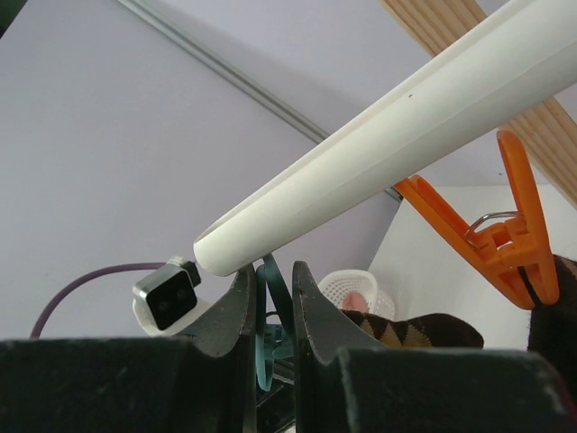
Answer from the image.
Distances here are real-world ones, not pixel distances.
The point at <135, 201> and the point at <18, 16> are 0.407 meters apart.
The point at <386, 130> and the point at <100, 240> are 0.785 meters apart.
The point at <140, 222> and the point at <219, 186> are 0.192 meters apart.
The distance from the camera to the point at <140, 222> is 0.772 meters.
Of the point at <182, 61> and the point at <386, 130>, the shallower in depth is the point at <386, 130>.
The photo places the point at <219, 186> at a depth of 0.826 meters.
